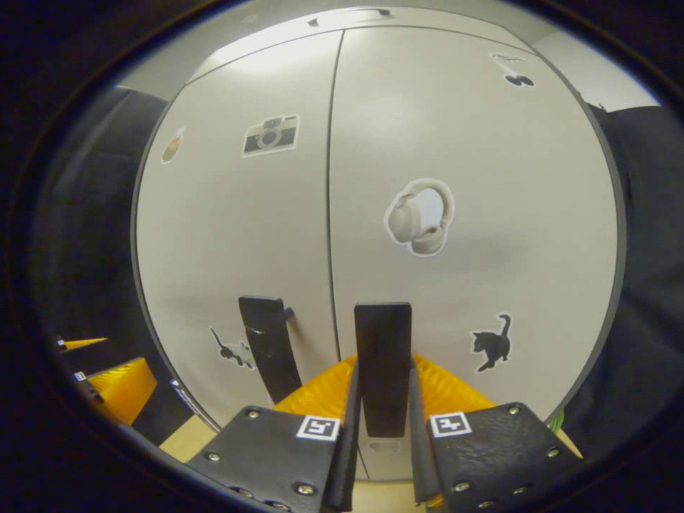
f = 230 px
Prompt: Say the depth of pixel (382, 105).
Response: 125 mm

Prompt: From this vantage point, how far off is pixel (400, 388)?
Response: 115 mm

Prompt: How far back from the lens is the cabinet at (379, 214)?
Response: 132 mm

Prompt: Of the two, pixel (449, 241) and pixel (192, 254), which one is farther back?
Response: pixel (192, 254)

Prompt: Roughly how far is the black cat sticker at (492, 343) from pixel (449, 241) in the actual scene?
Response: 90 mm

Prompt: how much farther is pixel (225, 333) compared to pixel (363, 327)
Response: 54 mm

